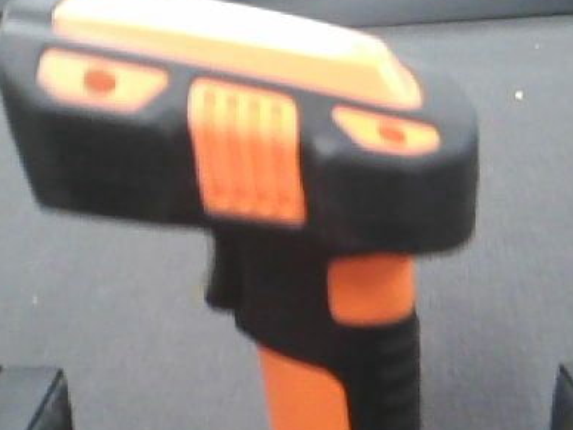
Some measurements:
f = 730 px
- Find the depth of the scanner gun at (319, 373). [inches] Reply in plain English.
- The estimated depth of the scanner gun at (319, 373) from the camera is 7.6in.
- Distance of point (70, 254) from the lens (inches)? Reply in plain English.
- The camera depth at point (70, 254) is 16.7in.
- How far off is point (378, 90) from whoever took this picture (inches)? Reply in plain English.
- The distance between the lens and point (378, 90) is 6.5in.
